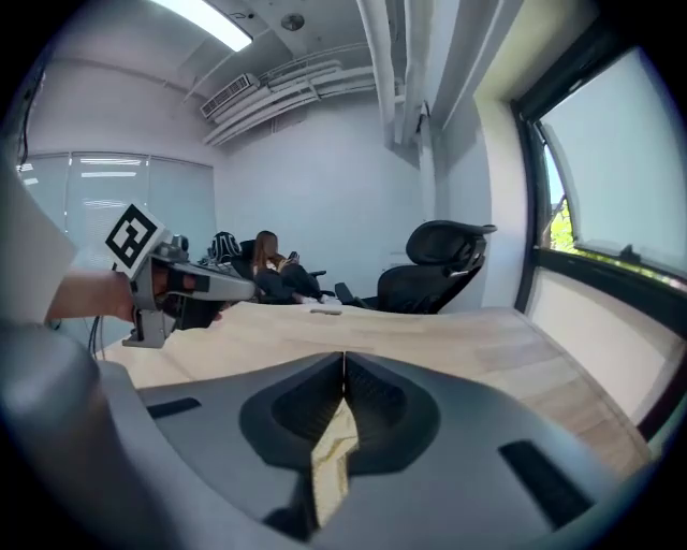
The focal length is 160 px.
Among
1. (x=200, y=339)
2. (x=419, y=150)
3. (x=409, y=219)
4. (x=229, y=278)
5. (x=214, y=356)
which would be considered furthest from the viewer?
(x=409, y=219)

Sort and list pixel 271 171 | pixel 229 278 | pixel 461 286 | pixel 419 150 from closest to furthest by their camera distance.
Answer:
pixel 229 278, pixel 461 286, pixel 419 150, pixel 271 171

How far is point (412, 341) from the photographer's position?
36.0 cm

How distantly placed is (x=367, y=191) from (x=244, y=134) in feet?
7.71

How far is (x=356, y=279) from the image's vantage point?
6.421ft

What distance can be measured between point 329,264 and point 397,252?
2.748 ft

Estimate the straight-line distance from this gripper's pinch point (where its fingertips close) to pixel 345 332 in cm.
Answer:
33.8

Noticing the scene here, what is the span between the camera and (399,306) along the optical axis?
653mm

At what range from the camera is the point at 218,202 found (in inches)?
88.47

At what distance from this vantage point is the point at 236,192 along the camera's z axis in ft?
7.01

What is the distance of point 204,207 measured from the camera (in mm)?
1964

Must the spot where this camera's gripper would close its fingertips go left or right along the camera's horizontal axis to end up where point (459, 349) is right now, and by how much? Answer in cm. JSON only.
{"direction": "right", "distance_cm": 27.0}

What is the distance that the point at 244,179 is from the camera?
2065mm

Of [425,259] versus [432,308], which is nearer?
[425,259]

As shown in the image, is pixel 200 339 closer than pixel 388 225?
Yes

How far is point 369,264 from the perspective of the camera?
1880 millimetres

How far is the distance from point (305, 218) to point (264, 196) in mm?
755

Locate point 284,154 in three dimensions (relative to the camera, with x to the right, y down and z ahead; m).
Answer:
(-0.802, -1.611, 1.844)

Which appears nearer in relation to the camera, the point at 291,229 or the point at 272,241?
the point at 272,241

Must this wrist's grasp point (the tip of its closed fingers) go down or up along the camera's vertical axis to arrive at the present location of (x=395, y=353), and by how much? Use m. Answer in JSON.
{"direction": "down", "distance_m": 0.127}

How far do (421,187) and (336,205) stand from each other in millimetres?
986

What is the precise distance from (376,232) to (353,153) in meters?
0.99

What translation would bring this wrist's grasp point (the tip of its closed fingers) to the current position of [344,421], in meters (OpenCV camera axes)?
(0.007, 0.153, 0.070)

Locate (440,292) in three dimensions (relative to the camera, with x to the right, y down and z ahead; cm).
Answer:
(46.8, 9.9, 71.3)

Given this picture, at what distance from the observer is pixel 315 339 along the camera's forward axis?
39.9cm

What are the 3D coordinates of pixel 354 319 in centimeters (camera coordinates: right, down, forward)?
(3.3, 14.6, 48.9)

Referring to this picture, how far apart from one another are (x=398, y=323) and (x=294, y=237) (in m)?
1.89
